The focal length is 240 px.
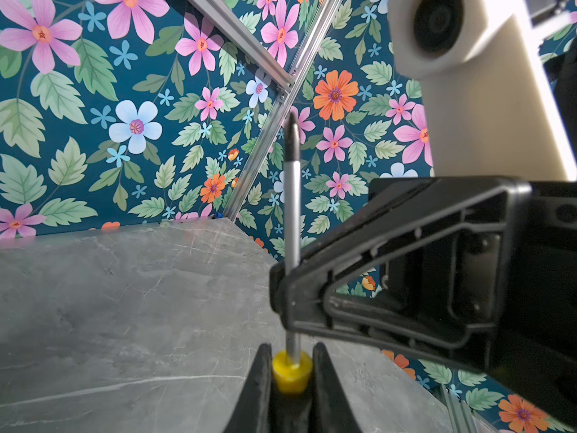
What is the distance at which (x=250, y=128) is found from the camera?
0.66 m

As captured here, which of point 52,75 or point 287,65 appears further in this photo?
point 287,65

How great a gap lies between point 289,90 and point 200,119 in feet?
0.88

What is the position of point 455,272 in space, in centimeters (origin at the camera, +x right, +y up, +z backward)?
(6.2, -2.0, -8.8)

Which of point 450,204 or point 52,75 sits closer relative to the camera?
point 450,204

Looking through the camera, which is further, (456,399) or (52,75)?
(456,399)

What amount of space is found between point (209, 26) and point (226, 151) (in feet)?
0.84

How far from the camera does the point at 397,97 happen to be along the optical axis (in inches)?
23.04

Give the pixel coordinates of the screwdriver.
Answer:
[292,209]

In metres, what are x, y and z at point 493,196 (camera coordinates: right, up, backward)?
(0.068, 0.006, -0.078)

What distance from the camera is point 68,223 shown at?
0.41 m

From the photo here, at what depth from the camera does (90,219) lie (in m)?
0.44

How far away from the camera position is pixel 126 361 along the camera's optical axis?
0.952 ft

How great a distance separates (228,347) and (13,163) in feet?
1.21

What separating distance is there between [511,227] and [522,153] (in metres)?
0.03

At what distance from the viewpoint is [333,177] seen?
0.66 metres

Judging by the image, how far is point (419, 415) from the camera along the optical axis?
1.515 feet

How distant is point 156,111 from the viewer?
43.7cm
